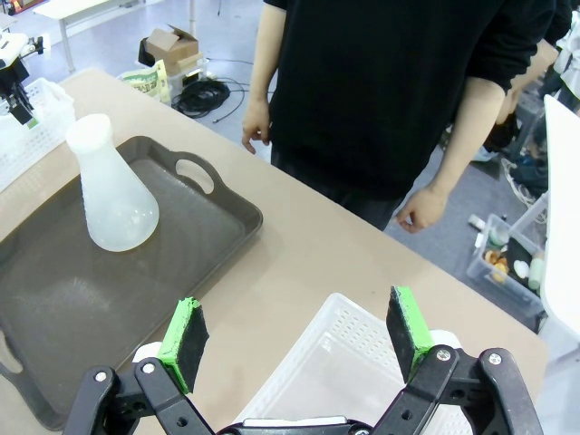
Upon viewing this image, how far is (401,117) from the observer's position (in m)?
0.471

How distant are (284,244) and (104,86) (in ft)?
1.923

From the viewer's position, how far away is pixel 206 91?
6.777 feet

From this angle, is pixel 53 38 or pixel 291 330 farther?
pixel 53 38

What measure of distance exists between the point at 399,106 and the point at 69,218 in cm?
52.8

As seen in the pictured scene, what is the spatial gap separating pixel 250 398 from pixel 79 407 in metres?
0.280

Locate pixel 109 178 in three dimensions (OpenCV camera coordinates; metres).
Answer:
(-0.198, -0.052, 0.321)

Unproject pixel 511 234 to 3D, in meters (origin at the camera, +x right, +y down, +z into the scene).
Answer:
(1.167, 0.047, 1.465)

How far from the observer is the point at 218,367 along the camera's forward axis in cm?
33.5

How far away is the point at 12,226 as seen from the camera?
0.401 m

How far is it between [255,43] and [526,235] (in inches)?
104.72

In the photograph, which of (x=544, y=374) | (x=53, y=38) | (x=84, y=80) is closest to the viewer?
(x=544, y=374)

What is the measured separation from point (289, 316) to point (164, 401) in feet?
1.003

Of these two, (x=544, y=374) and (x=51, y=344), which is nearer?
(x=51, y=344)

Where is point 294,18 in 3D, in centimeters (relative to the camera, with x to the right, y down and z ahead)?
(0.6, -33.0, 45.5)

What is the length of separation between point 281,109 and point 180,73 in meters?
1.692

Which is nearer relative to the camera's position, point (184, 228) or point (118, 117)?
point (184, 228)

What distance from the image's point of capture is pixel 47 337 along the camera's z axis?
1.037 ft

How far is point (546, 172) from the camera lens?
5.366 ft

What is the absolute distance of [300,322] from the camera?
378 millimetres

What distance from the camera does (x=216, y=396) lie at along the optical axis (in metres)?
0.315

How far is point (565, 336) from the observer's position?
1018 millimetres

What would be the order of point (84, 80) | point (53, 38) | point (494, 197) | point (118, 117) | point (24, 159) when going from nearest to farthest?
point (24, 159) → point (118, 117) → point (84, 80) → point (494, 197) → point (53, 38)
